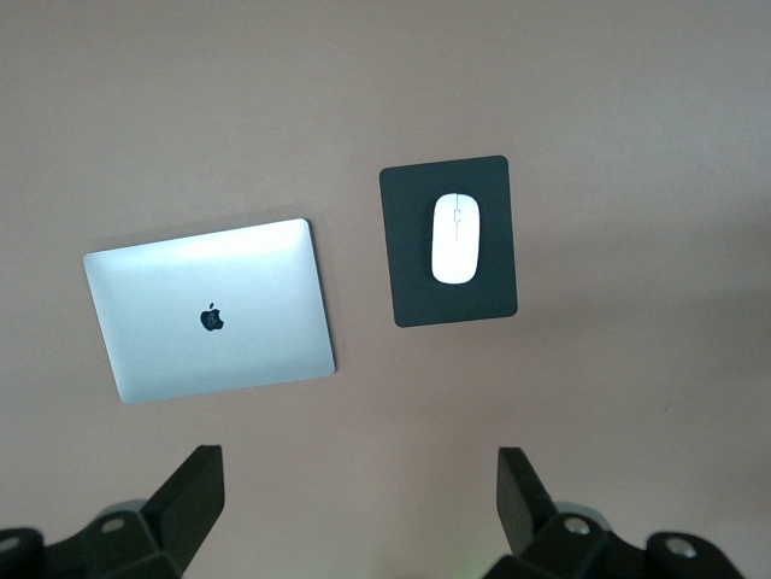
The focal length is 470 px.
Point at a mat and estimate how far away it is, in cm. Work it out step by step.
Location: (416, 302)
Edge pixels: (442, 162), (459, 321)
Apparent size = √((459 - 442)² + (321 - 162)²) = 160 px
Actual size ≈ 20.7 cm
Distance = focal length × actual size / apparent size = 470 × 20.7 / 160 = 60.8 cm
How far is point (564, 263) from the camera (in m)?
0.61
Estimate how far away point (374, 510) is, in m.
0.68
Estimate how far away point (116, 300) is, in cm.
62.4
